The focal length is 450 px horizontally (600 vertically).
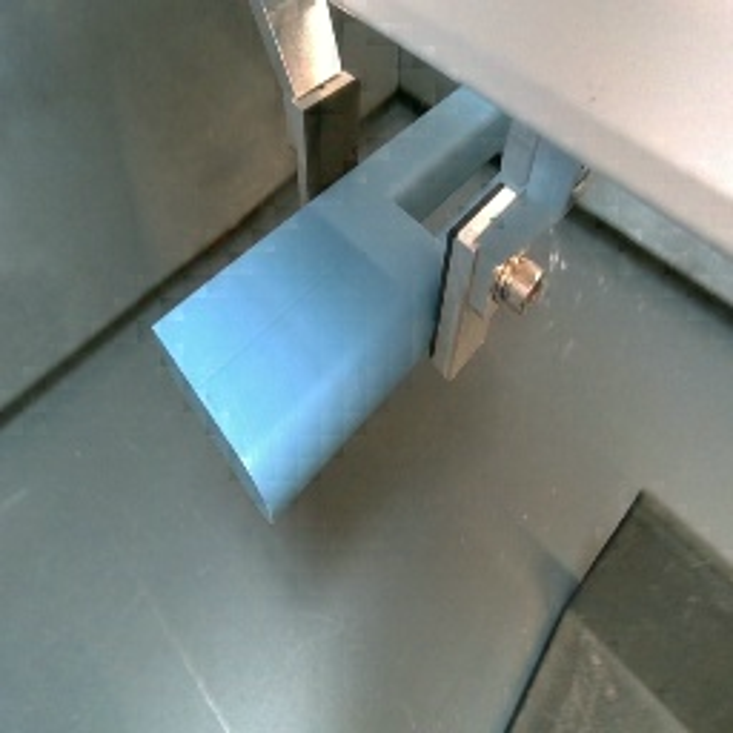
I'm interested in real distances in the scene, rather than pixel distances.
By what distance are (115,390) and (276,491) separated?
0.426 ft

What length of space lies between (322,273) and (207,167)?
0.131 meters

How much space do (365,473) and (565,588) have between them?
83 millimetres

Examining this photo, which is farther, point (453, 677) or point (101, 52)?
point (101, 52)

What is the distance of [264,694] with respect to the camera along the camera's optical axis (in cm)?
15.2

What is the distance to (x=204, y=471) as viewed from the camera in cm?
18.8

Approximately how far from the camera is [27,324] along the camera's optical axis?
0.194 m

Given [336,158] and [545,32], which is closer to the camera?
[545,32]

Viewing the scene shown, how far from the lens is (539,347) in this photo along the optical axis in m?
0.217

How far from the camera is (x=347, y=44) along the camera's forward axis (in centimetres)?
27.4

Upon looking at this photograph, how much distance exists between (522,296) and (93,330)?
7.52 inches

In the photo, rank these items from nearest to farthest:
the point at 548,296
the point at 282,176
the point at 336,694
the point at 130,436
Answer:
the point at 336,694, the point at 130,436, the point at 548,296, the point at 282,176

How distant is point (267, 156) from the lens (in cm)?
25.0

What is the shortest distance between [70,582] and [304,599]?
0.293 ft

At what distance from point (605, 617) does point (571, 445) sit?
5.8 centimetres

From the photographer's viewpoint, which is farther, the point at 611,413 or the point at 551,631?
the point at 611,413

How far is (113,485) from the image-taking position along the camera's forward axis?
185 millimetres

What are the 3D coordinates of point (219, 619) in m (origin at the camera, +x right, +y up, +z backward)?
(-0.051, -0.069, -0.163)

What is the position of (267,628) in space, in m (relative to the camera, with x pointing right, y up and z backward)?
(-0.033, -0.070, -0.162)

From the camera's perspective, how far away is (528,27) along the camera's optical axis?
0.062 meters

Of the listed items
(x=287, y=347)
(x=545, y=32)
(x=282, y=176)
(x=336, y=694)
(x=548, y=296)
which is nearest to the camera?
(x=545, y=32)

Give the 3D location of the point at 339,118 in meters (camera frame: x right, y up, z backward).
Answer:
(-0.006, 0.062, -0.148)

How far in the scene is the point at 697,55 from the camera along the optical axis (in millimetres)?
53
